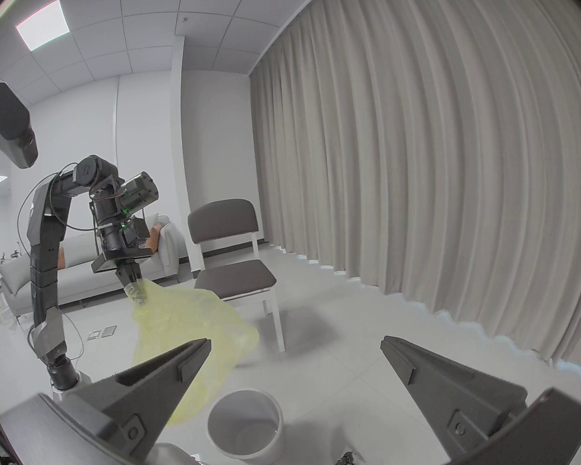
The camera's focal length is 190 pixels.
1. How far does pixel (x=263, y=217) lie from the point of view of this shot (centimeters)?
310 cm.
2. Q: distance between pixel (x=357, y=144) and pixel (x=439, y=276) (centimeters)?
112 cm.
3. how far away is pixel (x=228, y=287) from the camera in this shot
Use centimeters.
76 cm.
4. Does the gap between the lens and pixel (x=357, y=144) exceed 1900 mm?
No.
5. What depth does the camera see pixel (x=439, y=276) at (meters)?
0.90 m.
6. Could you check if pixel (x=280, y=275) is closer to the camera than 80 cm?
No.
